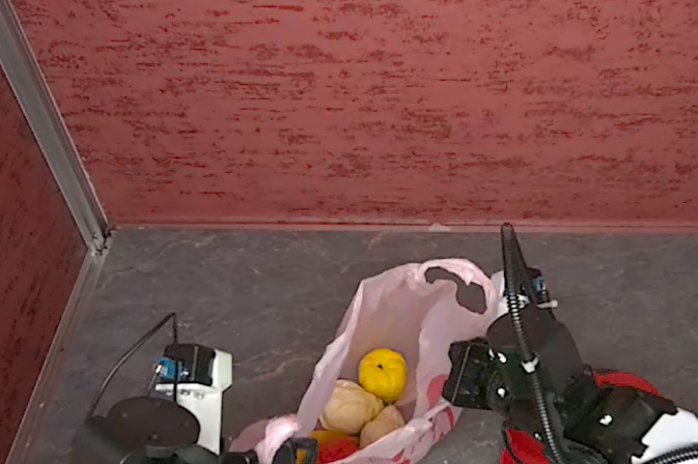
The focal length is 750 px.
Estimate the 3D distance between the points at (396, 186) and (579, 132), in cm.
29.9
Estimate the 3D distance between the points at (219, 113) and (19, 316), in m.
0.404
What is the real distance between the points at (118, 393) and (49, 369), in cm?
16.3
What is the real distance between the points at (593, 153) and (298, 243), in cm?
48.9
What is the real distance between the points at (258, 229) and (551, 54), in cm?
54.3
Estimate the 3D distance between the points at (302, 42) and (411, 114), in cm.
18.6
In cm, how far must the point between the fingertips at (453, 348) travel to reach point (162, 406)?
39.7
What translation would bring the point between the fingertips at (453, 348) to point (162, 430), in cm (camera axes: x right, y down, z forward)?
-19.6, 2.8, -36.4
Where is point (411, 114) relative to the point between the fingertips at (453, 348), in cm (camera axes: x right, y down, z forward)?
-5.1, -32.5, 26.4
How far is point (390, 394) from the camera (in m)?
0.991
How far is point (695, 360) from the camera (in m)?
1.080
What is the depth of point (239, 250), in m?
1.218
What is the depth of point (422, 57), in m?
1.017
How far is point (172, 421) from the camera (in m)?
0.479
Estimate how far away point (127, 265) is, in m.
1.196
